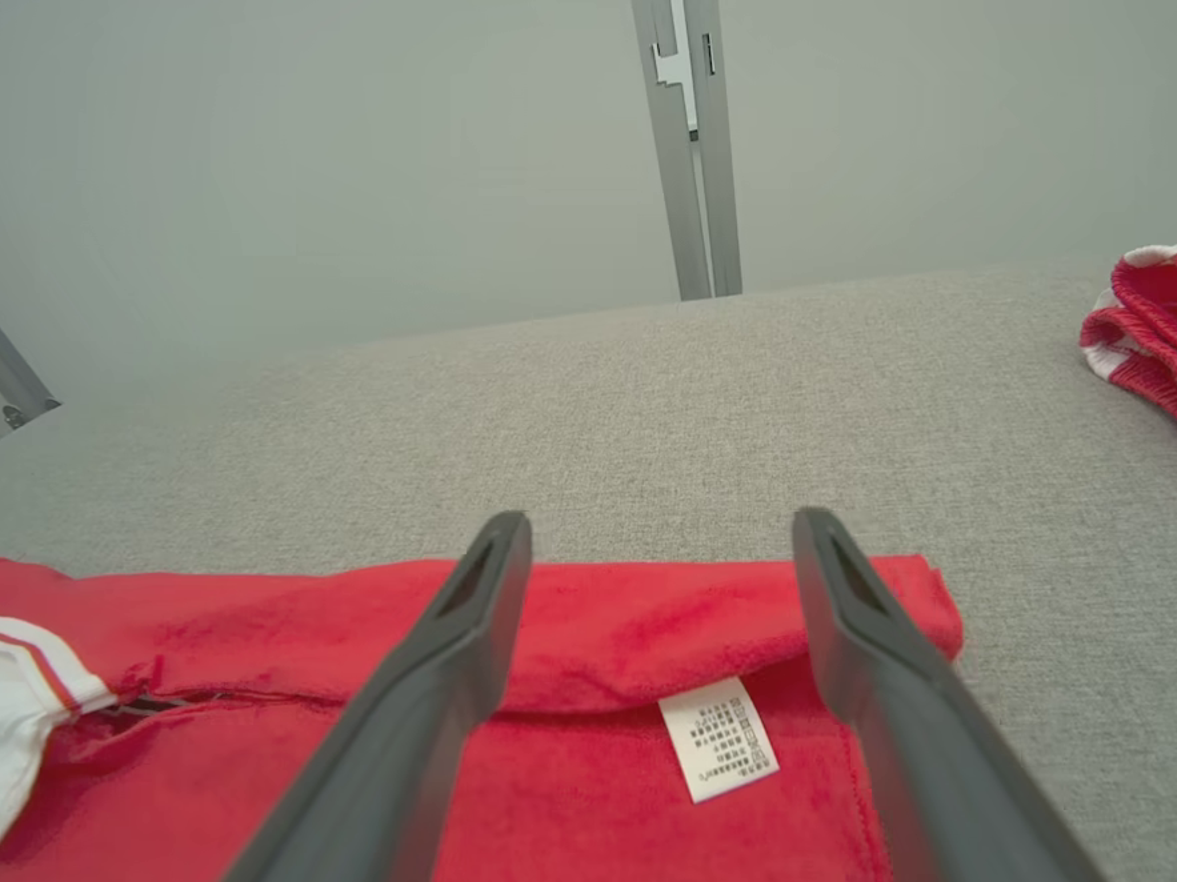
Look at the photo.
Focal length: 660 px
Let me know whether the label exceeds 4.5 centimeters in width. True or false?

False

How far off is the label from whoever took this picture? In cm, please. Digits only.

18.8

